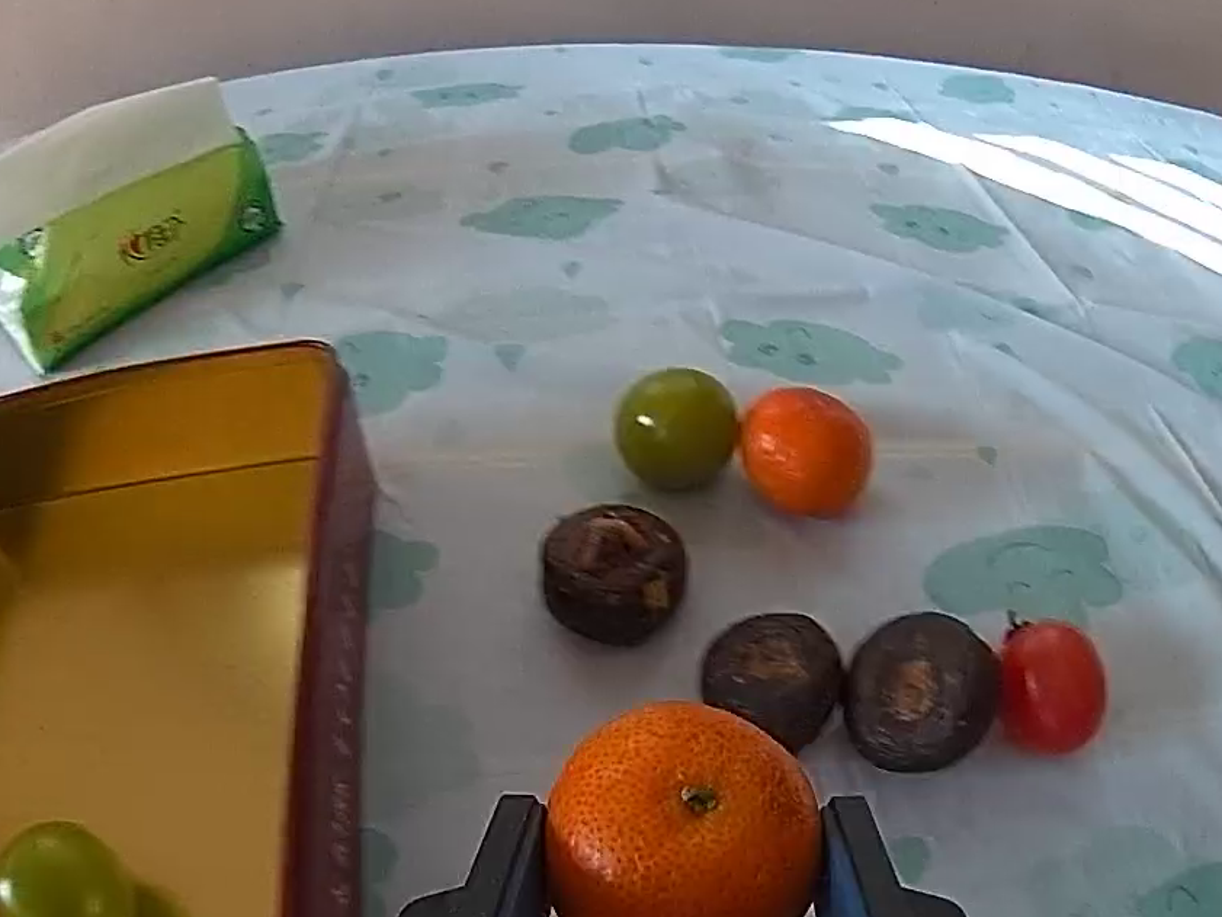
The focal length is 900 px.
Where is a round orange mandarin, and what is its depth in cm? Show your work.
Location: (682, 842)
Opposite edges: (544, 845), (820, 845)
Span in the image = 820 − 544 = 276 px
Actual span ≈ 3.4 cm
Depth = focal length × actual span ÷ span in the image = 900 × 3.4 ÷ 276 = 11.1 cm
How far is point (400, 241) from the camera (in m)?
0.360
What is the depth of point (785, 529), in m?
0.266
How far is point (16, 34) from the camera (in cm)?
57.6
